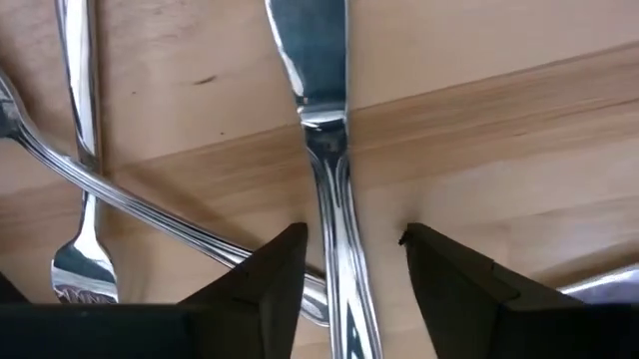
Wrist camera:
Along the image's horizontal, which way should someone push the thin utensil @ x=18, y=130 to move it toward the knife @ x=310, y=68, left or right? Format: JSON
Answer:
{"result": "right"}
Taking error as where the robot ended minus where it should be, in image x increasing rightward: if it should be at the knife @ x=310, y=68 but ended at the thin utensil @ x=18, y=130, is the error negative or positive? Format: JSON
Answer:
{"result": "negative"}
